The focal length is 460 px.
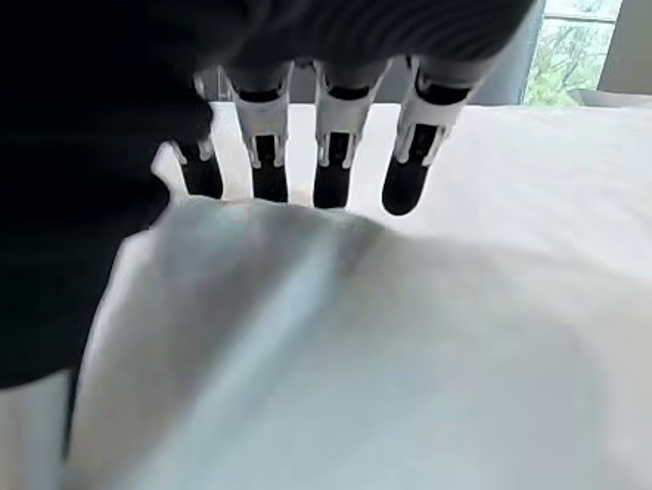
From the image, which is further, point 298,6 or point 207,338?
point 207,338

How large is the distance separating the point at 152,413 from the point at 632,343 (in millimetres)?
165

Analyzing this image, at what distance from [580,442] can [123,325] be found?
14.0 cm

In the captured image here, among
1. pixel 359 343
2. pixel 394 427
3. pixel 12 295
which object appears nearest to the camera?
pixel 12 295

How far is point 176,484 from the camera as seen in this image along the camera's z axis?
0.106 meters

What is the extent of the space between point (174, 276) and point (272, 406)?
0.217 ft

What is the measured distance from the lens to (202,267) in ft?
0.571

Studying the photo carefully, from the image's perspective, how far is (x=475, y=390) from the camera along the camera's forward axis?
14.8 cm

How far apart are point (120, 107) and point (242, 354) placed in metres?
0.103

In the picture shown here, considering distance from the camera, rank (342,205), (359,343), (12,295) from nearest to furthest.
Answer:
(12,295) → (359,343) → (342,205)

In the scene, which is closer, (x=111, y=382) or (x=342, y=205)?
(x=111, y=382)

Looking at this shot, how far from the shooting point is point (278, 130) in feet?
0.526

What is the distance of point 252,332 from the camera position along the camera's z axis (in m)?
0.152

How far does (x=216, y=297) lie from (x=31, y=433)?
98mm

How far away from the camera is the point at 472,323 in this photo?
175mm

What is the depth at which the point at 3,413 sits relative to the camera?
0.197 ft

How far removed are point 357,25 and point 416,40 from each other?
0.014 metres

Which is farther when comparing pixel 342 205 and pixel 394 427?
pixel 342 205

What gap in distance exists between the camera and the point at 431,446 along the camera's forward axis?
0.417 ft

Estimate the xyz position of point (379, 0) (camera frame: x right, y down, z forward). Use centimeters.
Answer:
(0.8, -3.9, 7.9)

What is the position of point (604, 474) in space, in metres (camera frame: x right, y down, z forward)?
(0.072, 0.060, 0.128)

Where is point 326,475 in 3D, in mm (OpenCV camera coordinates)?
(0, 58, 114)

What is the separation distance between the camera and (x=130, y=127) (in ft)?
0.186
